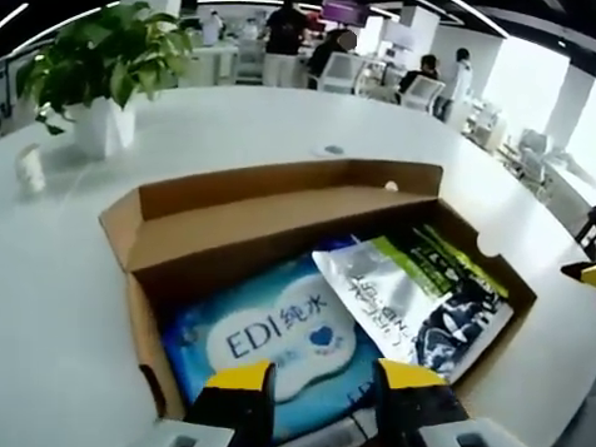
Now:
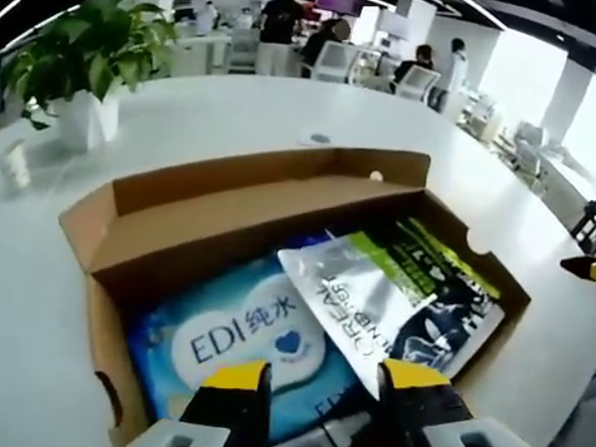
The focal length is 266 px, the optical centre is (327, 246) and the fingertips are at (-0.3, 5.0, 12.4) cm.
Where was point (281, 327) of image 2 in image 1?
[314, 323]
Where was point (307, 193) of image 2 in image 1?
[327, 201]
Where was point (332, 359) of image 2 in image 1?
[363, 350]
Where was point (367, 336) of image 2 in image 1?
[394, 328]
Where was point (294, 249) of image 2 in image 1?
[325, 251]
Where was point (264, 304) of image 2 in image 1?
[298, 302]
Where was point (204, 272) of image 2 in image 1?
[238, 273]
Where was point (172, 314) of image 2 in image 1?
[205, 314]
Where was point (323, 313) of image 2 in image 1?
[356, 308]
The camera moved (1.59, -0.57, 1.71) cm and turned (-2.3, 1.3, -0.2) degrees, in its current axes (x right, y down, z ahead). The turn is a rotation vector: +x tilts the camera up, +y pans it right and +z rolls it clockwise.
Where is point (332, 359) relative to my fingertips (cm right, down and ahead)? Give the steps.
Match in image 1: (363, 350)
Lens distortion: too large to triangulate
Depth ~ 14.8 cm
Right of the camera ~ 0.3 cm
Down from the camera ~ 6.7 cm
Offset = (right, down, depth) - fingertips = (0.3, 6.7, 14.8) - (-0.3, 5.0, 12.4) = (0.6, 1.7, 2.4) cm
Between the fingers? no
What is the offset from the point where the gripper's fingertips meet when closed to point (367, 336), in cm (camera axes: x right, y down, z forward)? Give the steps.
Match in image 1: (394, 328)
Lens distortion: too large to triangulate
Depth ~ 14.4 cm
Right of the camera ~ 2.3 cm
Down from the camera ~ 5.1 cm
Offset = (right, down, depth) - fingertips = (2.3, 5.1, 14.4) - (-0.3, 5.0, 12.4) = (2.6, 0.1, 2.0) cm
Between the fingers? no
